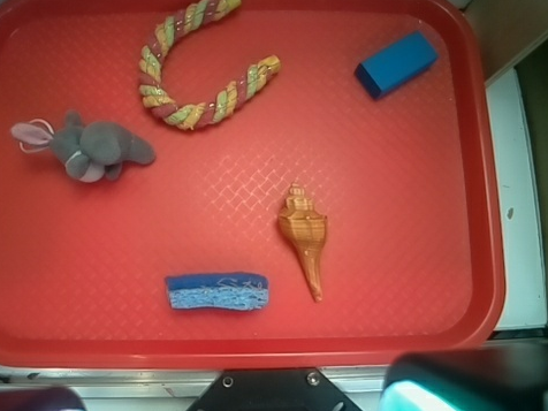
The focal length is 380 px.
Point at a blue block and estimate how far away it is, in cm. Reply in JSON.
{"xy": [397, 62], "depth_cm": 29.8}
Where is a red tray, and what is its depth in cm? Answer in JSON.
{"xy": [237, 348], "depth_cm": 27.2}
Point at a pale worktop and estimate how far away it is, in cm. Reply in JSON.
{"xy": [519, 205], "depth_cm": 30.4}
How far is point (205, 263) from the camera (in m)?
0.286
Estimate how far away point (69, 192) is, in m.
0.291
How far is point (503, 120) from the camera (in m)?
0.309
